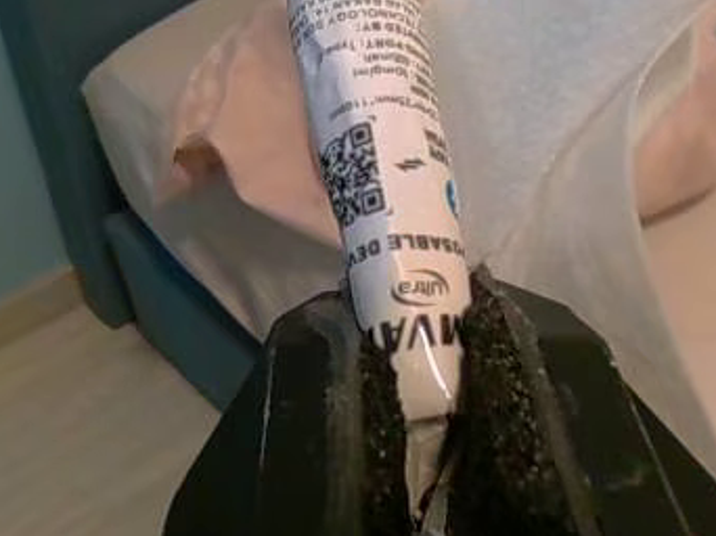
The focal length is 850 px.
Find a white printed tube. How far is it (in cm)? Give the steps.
Pixel: (348, 17)
Opposite edges: (302, 87), (430, 64)
Apparent span = sqrt((430 - 302)**2 + (87 - 64)**2) = 130 px
Real span ~ 1.6 cm
Depth = focal length * real span / apparent span = 850 * 1.6 / 130 = 10.5 cm
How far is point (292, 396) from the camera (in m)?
0.072
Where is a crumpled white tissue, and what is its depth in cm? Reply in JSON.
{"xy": [606, 17], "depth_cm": 11.9}
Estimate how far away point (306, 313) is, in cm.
8.7
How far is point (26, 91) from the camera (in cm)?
91.9
